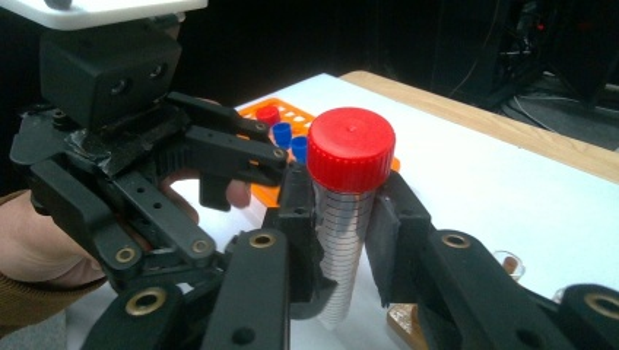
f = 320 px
**Question:** Relative to the camera, is the spot at (269, 200) farther off than the red cap at (351, 146)?
**Answer:** yes

**Question:** How much more distant than the spot at (190, 245) is the spot at (116, 121)?
**Answer:** 2.9 centimetres, approximately.

**Question:** Along the viewing direction, how far away is the spot at (469, 41)?
**Answer:** Its depth is about 138.2 centimetres.

**Question:** Let me know the depth of the spot at (530, 88).
**Answer:** 179.9 centimetres from the camera.

**Question:** What is the distance between the camera and the spot at (203, 18)?
**Answer:** Looks like 105.7 centimetres.

**Question:** So how far away from us is the spot at (613, 247) in this picture?
**Answer:** Roughly 26.9 centimetres.

